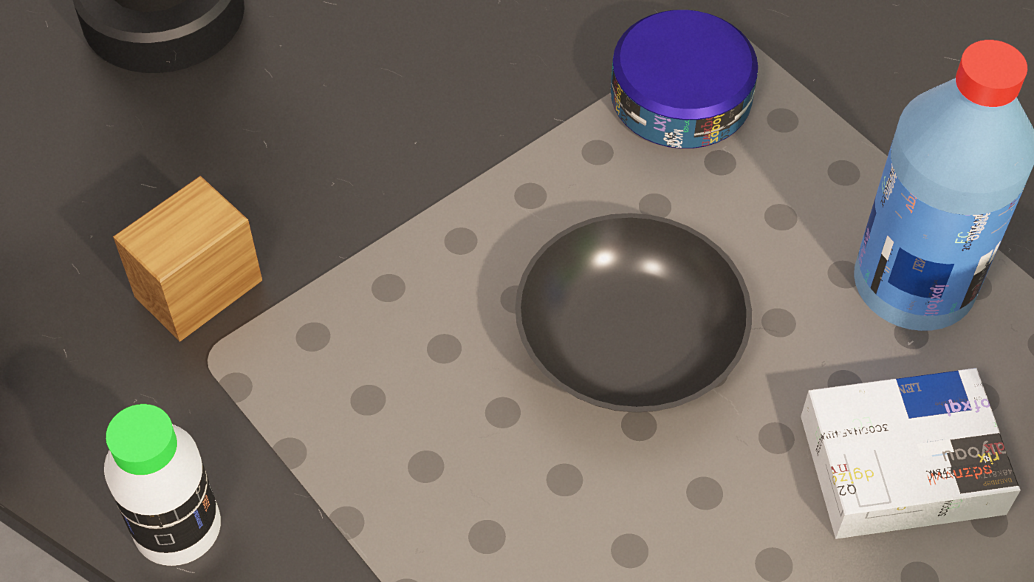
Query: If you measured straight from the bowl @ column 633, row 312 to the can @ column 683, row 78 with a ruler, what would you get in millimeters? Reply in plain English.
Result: About 148mm, straight-line.
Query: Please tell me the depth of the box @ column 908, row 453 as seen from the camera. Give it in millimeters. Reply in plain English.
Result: Depth: 804mm.
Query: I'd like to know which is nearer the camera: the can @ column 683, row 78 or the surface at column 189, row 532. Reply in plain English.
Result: The surface at column 189, row 532 is closest.
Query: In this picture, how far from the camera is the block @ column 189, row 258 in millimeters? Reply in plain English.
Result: Looks like 836mm.
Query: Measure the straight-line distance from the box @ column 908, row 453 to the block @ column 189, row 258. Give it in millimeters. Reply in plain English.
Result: Best guess: 379mm.
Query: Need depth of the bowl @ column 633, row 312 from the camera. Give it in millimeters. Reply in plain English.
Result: About 880mm.
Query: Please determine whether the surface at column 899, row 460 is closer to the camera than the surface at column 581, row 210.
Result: Yes
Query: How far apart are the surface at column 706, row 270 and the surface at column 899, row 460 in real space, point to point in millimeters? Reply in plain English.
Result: roughly 150mm
